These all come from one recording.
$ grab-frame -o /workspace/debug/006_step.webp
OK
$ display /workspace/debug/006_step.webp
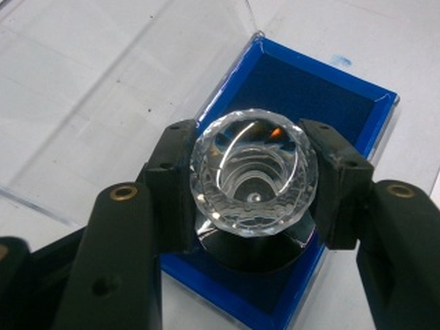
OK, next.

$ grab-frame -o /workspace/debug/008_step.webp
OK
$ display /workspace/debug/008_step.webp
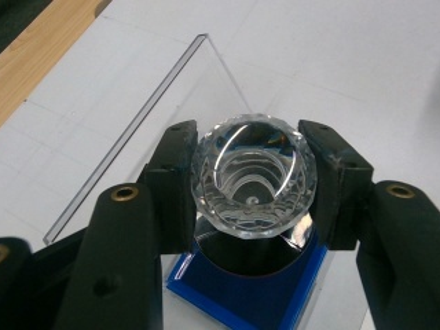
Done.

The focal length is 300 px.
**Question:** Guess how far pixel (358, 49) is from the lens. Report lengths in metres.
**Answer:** 0.26 meters

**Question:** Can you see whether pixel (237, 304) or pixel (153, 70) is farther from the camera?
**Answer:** pixel (153, 70)

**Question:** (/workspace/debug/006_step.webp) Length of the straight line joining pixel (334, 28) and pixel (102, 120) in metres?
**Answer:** 0.16 meters

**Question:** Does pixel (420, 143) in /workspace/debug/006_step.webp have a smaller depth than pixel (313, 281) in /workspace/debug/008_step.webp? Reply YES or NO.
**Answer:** YES

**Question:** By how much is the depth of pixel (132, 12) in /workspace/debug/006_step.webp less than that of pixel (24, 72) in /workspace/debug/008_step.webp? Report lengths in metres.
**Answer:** 0.13 meters

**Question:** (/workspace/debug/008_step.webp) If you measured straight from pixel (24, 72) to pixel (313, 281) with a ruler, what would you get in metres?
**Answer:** 0.35 meters

